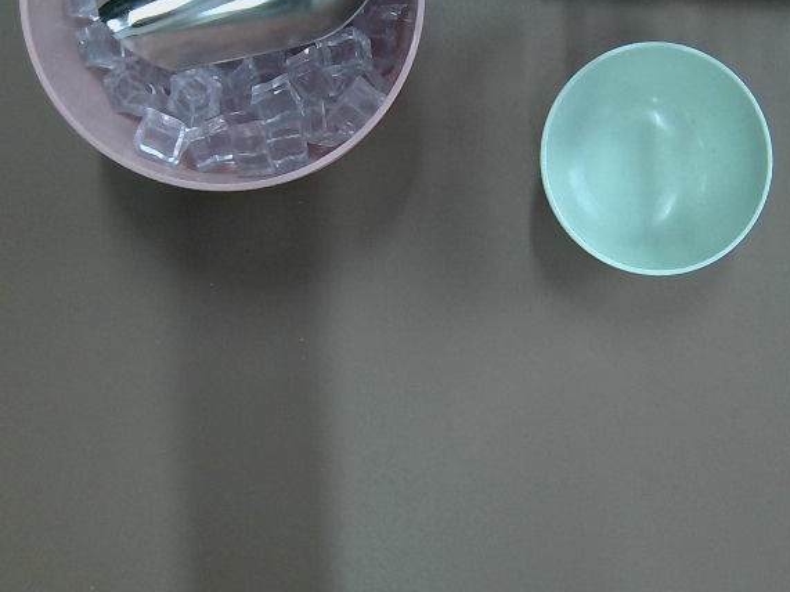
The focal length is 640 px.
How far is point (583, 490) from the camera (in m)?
0.41
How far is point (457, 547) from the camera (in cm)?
40.8
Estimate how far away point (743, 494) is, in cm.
41.9
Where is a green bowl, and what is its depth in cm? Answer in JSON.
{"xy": [656, 143], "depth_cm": 41.7}
